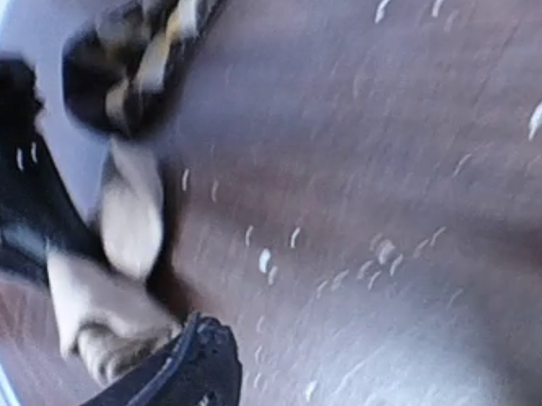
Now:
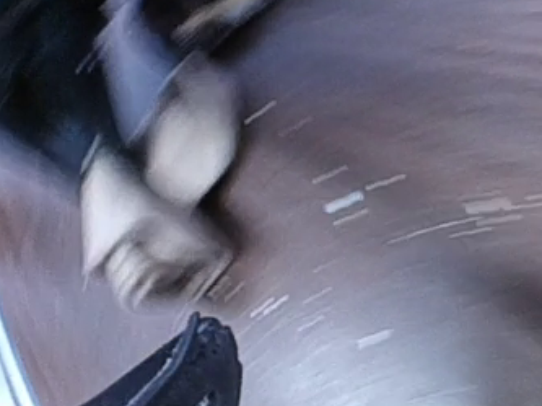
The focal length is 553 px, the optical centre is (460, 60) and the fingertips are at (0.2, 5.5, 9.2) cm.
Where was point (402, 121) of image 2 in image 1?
[305, 172]
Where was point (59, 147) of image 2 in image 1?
[22, 241]
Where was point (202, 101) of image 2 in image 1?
[135, 175]
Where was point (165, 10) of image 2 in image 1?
[91, 87]
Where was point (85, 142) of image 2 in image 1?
[40, 233]
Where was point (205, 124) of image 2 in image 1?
[141, 197]
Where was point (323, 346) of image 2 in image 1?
[274, 399]
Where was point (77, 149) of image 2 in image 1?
[37, 240]
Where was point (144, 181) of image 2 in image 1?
[104, 260]
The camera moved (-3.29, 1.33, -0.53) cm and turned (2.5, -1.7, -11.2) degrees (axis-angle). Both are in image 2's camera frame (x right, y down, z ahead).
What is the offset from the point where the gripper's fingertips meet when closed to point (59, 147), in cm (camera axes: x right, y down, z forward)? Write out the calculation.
Same point in image 1: (22, 241)
Lens distortion: too large to triangulate
Estimated depth ~ 17.4 cm
Right of the camera ~ -15.6 cm
Down from the camera ~ 3.4 cm
From the fingertips = (right, down, depth) - fingertips = (-15.6, 3.4, 17.4) - (0.2, 5.5, 9.2) = (-15.8, -2.1, 8.2) cm
Between the fingers? no
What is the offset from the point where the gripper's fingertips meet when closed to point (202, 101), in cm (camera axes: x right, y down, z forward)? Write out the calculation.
Same point in image 1: (135, 175)
Lens distortion: too large to triangulate
Estimated depth ~ 21.6 cm
Right of the camera ~ -10.9 cm
Down from the camera ~ 1.8 cm
From the fingertips = (right, down, depth) - fingertips = (-10.9, 1.8, 21.6) - (0.2, 5.5, 9.2) = (-11.1, -3.7, 12.4) cm
Between the fingers? no
